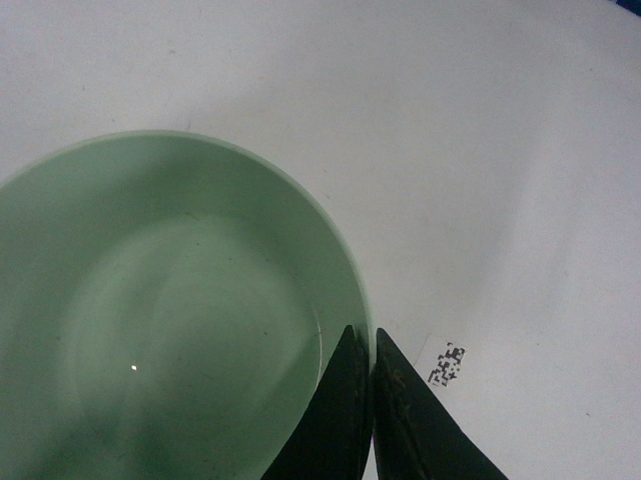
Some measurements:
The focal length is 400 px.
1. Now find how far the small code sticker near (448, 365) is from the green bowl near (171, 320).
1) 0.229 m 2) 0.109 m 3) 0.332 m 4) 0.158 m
2) 0.109 m
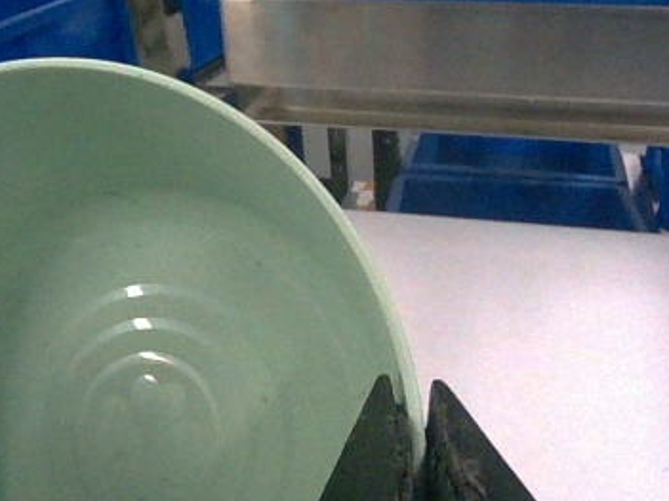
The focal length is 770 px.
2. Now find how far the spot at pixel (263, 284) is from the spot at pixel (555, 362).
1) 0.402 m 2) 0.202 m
1) 0.402 m
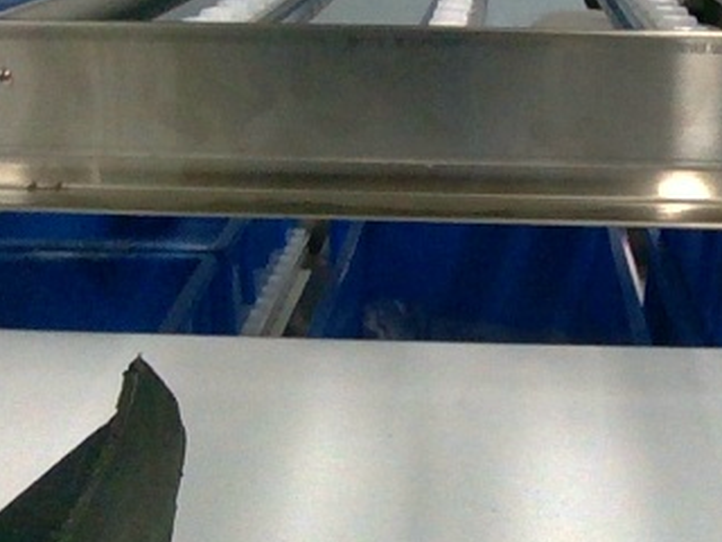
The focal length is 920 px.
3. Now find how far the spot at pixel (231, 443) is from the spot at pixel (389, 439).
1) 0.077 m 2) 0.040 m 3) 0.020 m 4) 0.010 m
1) 0.077 m
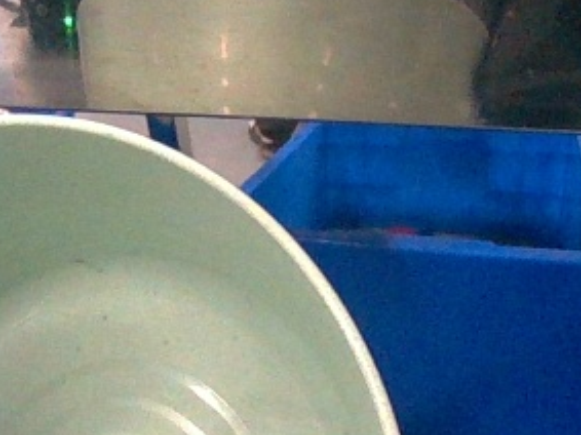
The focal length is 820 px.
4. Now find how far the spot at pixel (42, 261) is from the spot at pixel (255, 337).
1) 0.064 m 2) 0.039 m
2) 0.039 m
